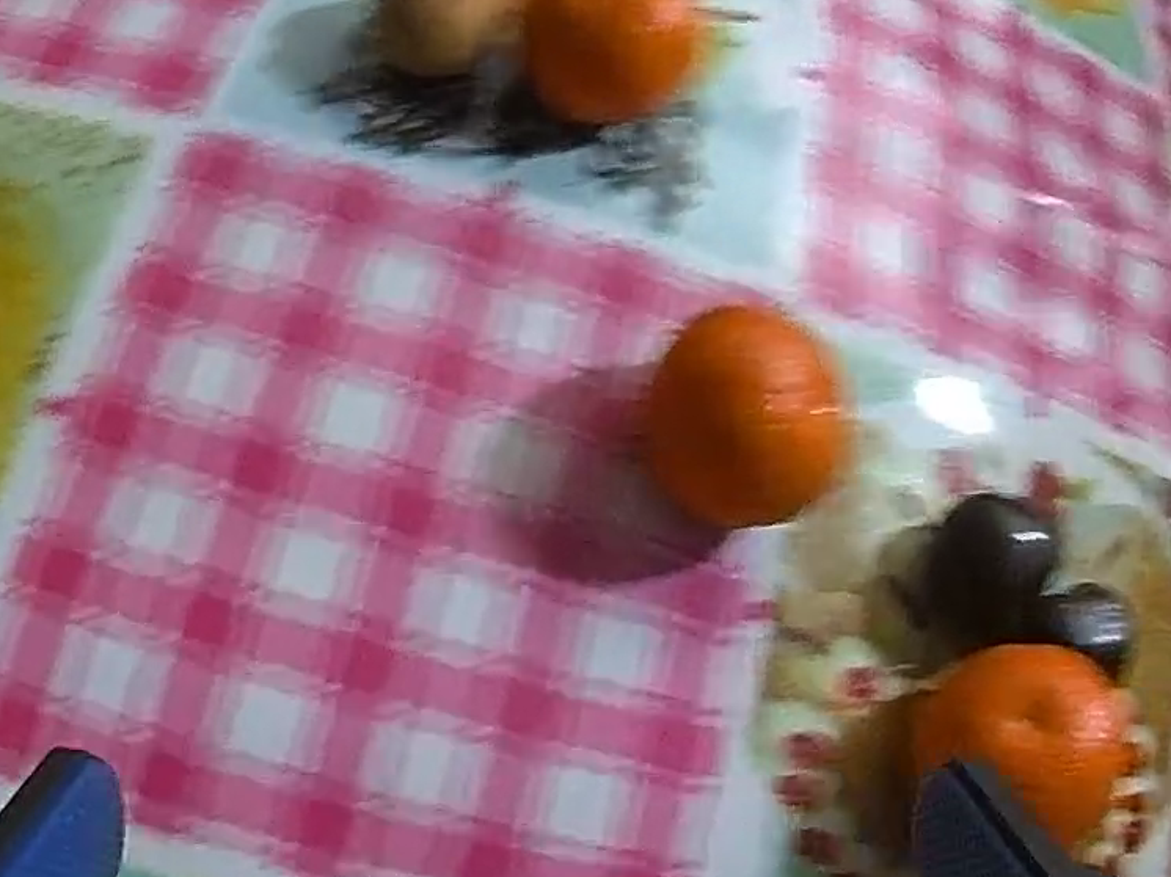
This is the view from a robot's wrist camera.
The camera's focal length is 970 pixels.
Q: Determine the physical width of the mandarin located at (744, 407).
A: 3.3 centimetres
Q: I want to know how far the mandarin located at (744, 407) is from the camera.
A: 14.2 centimetres
